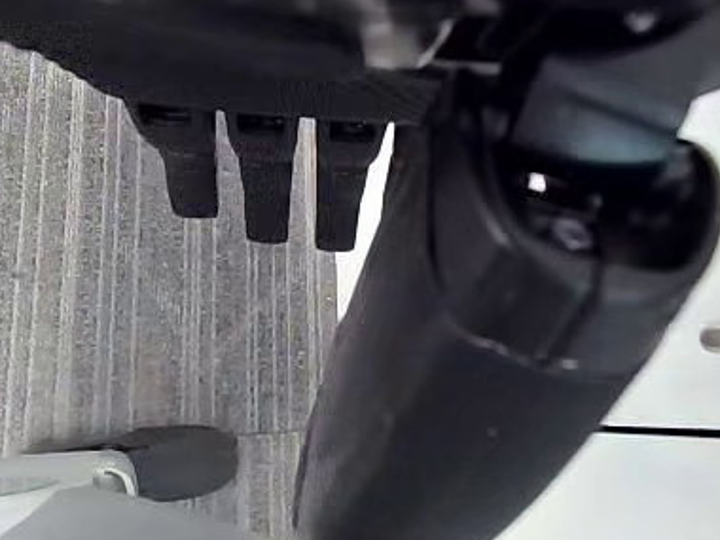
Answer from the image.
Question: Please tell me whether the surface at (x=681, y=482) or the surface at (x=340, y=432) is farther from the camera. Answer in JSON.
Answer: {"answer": "surface at (x=681, y=482)"}

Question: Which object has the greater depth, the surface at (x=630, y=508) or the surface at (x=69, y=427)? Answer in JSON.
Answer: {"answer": "surface at (x=69, y=427)"}

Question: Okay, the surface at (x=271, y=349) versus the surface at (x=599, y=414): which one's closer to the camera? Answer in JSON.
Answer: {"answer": "surface at (x=599, y=414)"}

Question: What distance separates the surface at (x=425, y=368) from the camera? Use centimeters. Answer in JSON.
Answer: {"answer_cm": 6.1}

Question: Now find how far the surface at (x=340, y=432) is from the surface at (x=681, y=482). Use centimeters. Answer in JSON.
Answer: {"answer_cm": 20.3}

